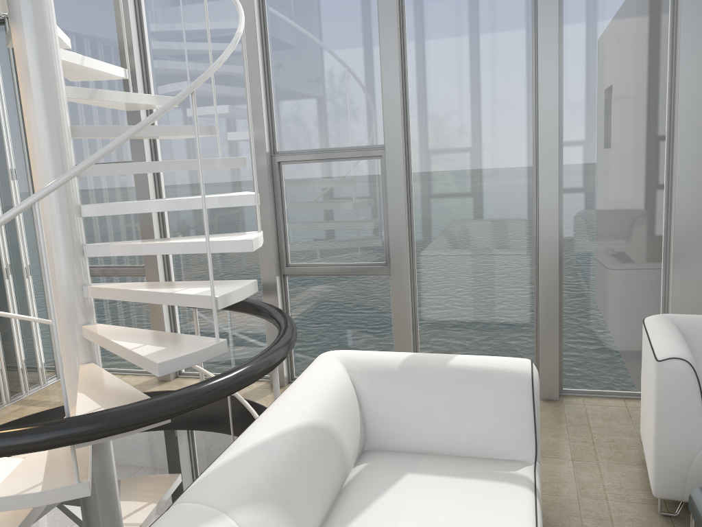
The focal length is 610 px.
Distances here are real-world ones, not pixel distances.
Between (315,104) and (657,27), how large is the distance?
2.04 metres

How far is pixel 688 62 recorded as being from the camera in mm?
3267

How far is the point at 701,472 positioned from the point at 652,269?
146 cm

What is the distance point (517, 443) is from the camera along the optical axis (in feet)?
7.71

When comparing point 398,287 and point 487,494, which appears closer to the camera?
point 487,494

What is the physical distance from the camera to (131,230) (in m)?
4.52

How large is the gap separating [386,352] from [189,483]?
2.88 meters

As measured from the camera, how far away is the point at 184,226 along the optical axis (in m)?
4.40

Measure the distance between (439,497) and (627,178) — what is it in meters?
2.35

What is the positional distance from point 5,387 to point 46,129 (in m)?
2.25

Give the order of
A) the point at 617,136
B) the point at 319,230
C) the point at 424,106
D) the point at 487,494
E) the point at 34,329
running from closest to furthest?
the point at 487,494, the point at 617,136, the point at 424,106, the point at 319,230, the point at 34,329

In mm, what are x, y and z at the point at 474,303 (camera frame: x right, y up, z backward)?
(800, -259, -3931)

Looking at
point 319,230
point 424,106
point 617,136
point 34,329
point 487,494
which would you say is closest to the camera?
point 487,494

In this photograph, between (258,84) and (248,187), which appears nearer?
(258,84)

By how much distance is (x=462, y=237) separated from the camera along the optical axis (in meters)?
3.87

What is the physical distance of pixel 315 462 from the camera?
198cm

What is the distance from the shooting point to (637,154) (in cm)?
352

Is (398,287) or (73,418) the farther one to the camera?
(398,287)

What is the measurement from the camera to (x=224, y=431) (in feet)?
14.0

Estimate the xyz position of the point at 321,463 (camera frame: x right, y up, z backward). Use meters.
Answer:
(-0.10, -0.66, -2.02)

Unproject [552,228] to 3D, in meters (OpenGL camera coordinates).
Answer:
(1.19, 0.21, -3.61)

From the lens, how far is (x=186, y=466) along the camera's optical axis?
4722 mm

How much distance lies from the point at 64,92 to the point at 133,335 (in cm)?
124
